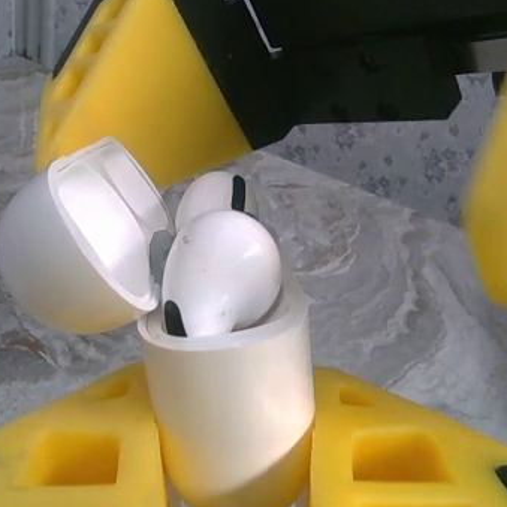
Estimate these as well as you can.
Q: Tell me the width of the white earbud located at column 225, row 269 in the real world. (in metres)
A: 0.014 metres
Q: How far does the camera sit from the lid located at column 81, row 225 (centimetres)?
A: It's roughly 6.4 centimetres from the lens.
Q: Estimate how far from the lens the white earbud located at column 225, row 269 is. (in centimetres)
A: The white earbud located at column 225, row 269 sits about 7.1 centimetres away.
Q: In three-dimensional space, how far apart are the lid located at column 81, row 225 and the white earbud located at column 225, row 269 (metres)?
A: Estimated: 0.018 metres.
